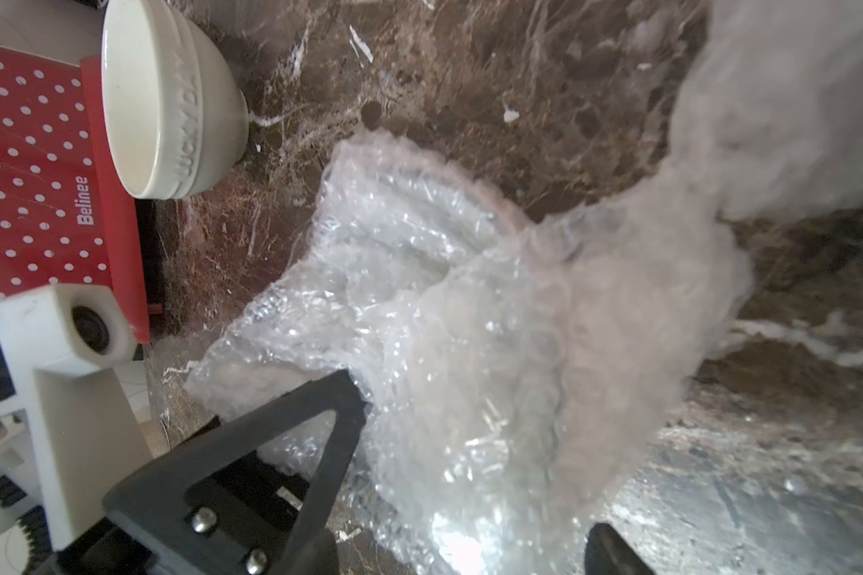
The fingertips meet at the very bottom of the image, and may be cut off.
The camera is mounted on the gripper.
Looking at this frame, should the TCP go left to align with the plain cream bowl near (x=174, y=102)?
Answer: yes
How far forward until the jaws are level with the plain cream bowl in cm?
Answer: about 18.2 cm
On the wrist camera, does the arm need to shift up or down to be pointed dead at the plain cream bowl?
Answer: up
